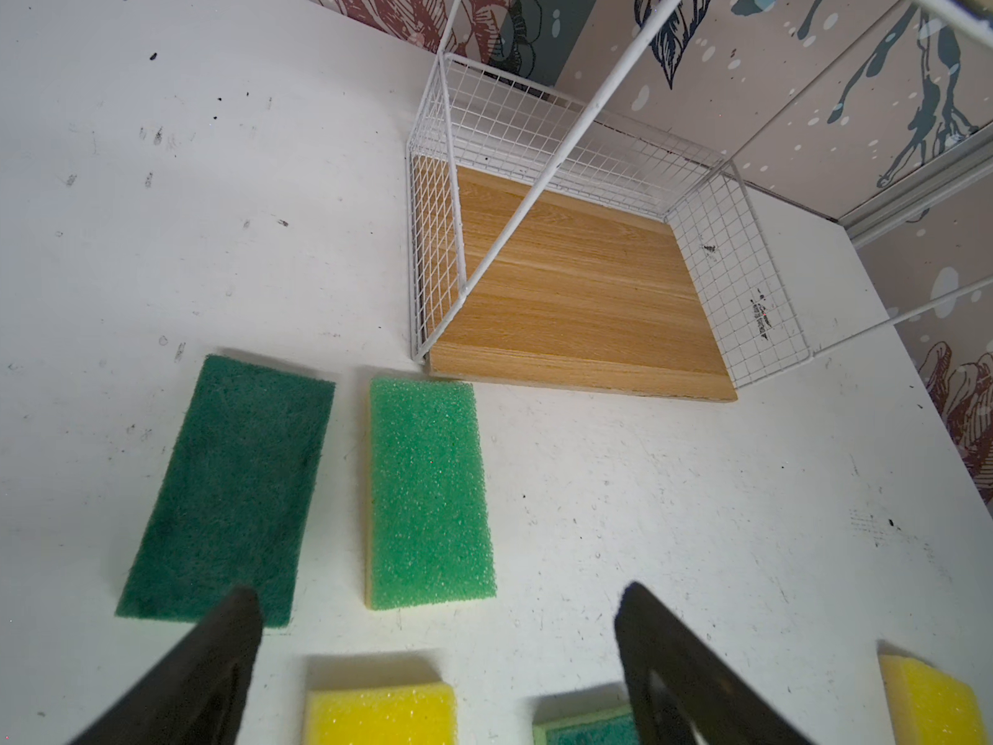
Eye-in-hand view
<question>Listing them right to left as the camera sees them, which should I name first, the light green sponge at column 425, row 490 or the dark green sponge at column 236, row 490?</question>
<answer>the light green sponge</answer>
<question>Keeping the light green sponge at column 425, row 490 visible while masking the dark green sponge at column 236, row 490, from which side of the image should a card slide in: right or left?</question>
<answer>left</answer>
